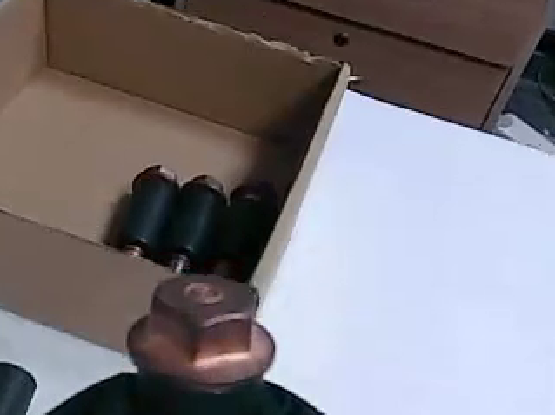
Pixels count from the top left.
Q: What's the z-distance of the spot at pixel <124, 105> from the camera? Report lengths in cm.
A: I'd estimate 36.7 cm.
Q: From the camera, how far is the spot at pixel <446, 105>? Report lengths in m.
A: 1.078 m, roughly.
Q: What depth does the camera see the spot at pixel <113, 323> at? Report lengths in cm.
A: 25.9 cm, roughly.
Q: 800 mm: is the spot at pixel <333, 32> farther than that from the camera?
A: yep
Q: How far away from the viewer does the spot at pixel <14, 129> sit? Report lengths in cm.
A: It's about 34.0 cm away.
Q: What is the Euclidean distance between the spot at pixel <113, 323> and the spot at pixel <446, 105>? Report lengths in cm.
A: The distance is about 88.1 cm.
